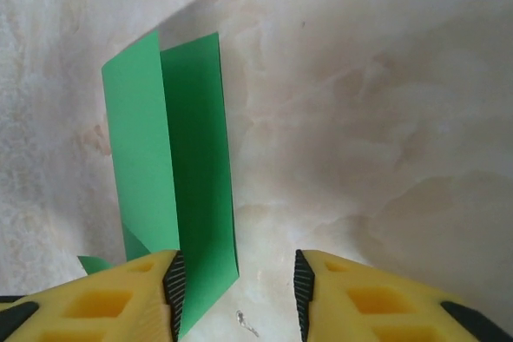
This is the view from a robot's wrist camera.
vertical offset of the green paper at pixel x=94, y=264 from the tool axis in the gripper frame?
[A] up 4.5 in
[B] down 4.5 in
[B]
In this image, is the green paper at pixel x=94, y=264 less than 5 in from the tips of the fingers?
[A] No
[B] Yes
[A]
